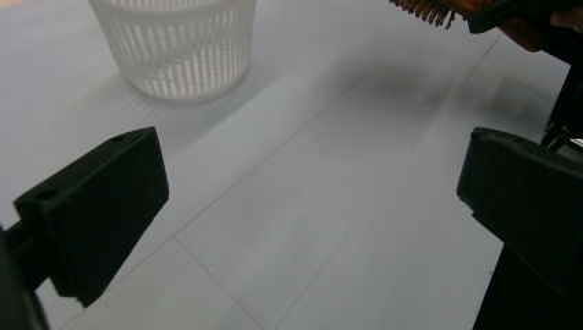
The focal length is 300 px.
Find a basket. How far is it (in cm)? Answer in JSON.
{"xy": [179, 40], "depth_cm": 21.5}
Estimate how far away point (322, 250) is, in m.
0.224
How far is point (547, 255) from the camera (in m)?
0.066
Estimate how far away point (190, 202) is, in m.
0.225
